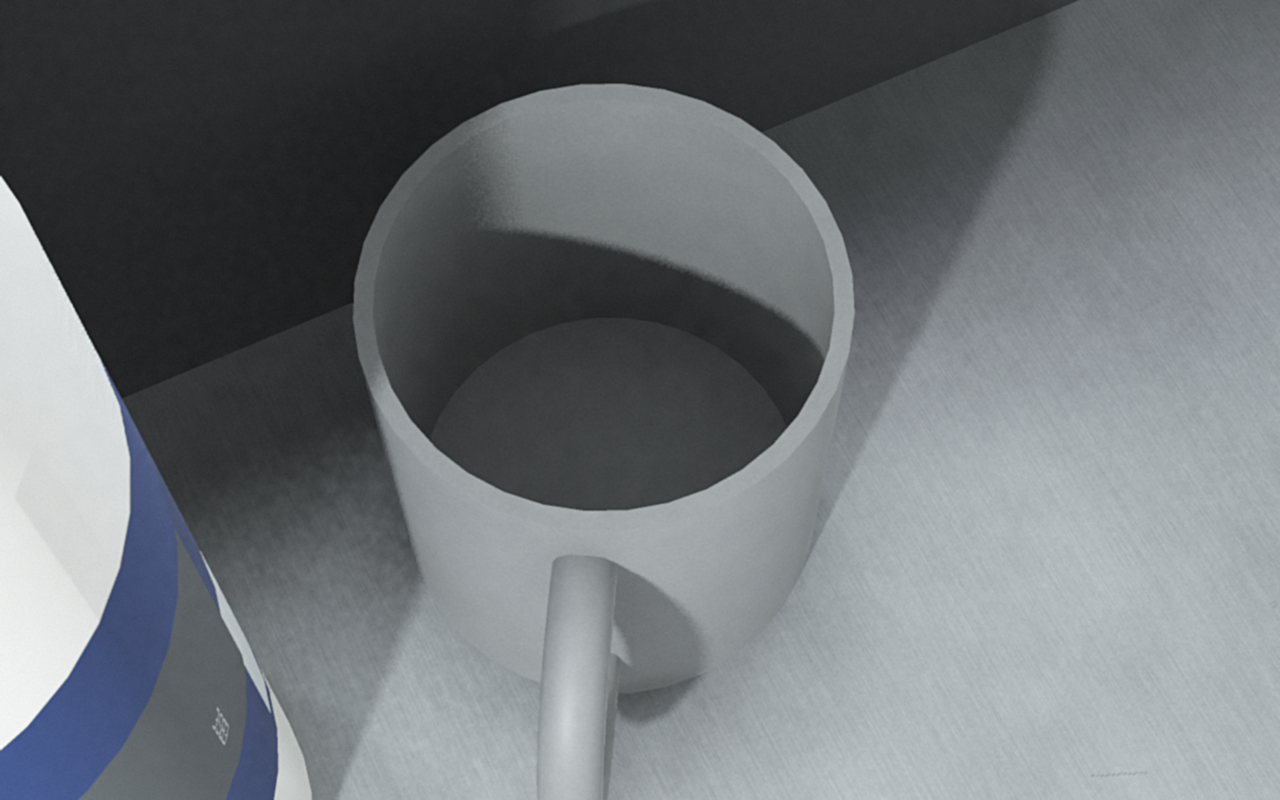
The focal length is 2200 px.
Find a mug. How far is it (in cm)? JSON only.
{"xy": [605, 382], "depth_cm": 41.2}
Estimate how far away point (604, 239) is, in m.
0.39
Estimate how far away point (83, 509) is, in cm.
22.6
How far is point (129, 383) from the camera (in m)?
0.41
